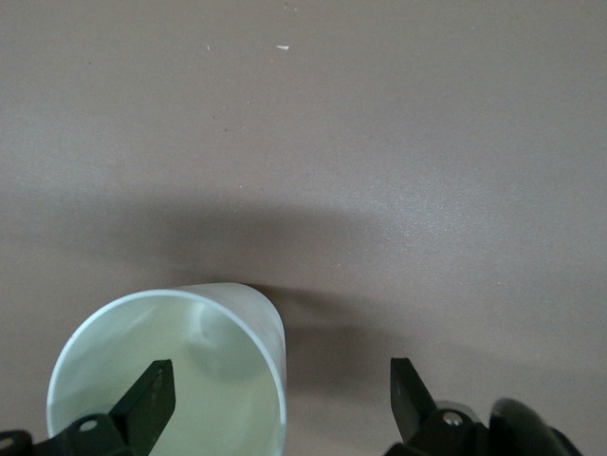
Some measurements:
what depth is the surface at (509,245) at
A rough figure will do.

About 19 cm.

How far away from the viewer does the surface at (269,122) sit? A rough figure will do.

19 cm.

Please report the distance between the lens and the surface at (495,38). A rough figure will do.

18 cm, roughly.

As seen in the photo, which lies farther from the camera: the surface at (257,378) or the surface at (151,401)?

The surface at (257,378) is deeper.

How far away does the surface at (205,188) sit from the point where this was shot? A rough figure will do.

Roughly 19 cm from the viewpoint.

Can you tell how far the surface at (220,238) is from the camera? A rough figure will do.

It's 19 cm away.

